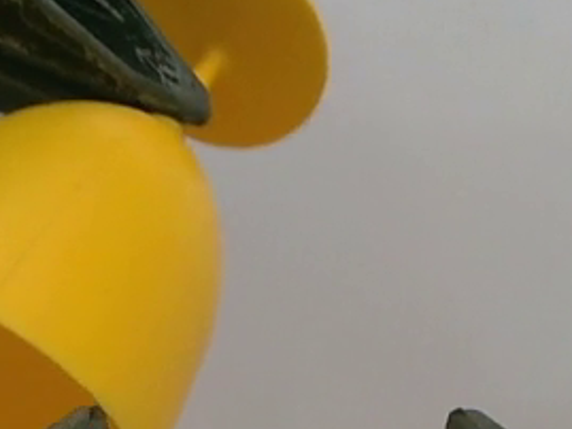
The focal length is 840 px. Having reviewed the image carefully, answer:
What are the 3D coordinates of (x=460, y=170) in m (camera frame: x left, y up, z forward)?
(-0.124, 0.030, 0.599)

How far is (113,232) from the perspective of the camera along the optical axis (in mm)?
173

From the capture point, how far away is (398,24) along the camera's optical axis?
0.620 metres

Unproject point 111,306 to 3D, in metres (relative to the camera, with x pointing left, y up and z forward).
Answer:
(0.033, -0.018, 0.159)

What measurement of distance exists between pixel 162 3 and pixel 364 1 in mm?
378

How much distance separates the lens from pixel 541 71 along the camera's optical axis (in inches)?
23.36

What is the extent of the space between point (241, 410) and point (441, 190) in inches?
8.71

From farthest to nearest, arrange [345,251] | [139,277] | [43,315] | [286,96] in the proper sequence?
[345,251], [286,96], [139,277], [43,315]

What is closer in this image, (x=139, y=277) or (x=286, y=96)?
(x=139, y=277)

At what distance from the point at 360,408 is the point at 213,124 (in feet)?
1.197

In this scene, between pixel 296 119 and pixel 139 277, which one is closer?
pixel 139 277

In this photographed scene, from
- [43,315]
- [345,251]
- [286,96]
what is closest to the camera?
[43,315]

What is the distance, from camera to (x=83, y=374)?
0.145m

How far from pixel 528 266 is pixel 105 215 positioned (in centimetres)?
45.8

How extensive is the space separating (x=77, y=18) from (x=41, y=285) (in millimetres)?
97

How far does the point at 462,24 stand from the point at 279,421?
1.042 ft

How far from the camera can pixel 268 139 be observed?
0.948 ft

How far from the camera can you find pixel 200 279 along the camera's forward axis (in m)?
0.191

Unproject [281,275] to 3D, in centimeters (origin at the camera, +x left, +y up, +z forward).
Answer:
(0.3, -4.6, 62.5)

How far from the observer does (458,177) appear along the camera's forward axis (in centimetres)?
59.9

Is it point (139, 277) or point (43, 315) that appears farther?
point (139, 277)

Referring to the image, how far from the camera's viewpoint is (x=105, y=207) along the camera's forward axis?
0.579ft

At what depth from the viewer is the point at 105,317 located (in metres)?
0.156
